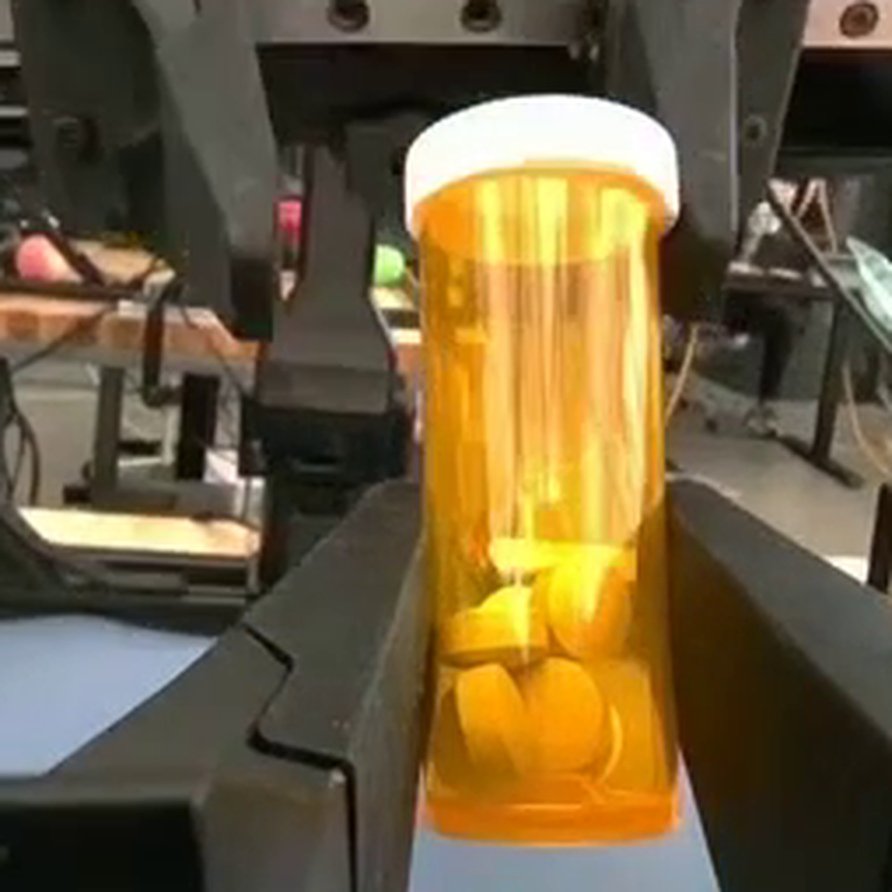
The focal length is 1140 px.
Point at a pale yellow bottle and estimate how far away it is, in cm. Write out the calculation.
Pixel: (543, 176)
Opposite edges: (542, 99), (542, 841)
Span in the image = 841 - 99 = 742 px
Physical span ≈ 6.1 cm
Distance from the camera = focal length × physical span / span in the image = 1140 × 6.1 / 742 = 9.4 cm
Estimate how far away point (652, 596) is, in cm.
9.4
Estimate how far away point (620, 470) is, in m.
0.095
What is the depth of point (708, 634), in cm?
8.8
